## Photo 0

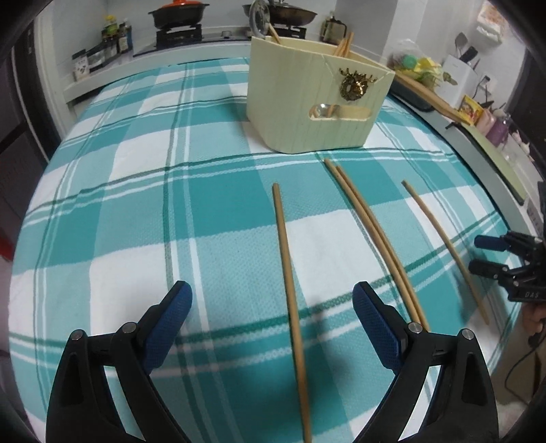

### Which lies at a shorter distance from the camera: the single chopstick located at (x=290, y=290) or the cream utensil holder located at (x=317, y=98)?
The single chopstick.

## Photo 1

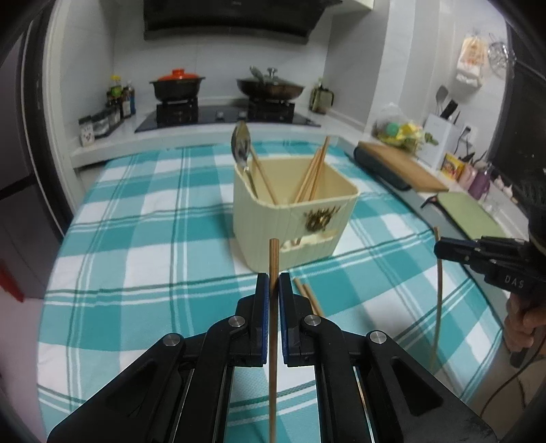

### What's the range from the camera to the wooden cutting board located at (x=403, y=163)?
584 millimeters.

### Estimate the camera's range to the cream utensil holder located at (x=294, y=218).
247 millimeters.

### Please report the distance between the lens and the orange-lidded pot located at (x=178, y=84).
637 millimeters.

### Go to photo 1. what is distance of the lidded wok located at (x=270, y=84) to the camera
713 millimeters.

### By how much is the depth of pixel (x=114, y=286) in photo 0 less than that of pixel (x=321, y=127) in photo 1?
699 millimeters.

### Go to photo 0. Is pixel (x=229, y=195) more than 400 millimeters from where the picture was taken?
No.

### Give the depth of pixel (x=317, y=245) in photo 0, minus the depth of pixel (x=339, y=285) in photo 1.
-132 millimeters.

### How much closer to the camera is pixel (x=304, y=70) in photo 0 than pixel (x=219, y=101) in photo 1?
865 millimeters.

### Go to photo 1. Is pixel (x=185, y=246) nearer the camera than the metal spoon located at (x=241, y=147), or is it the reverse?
The metal spoon located at (x=241, y=147).

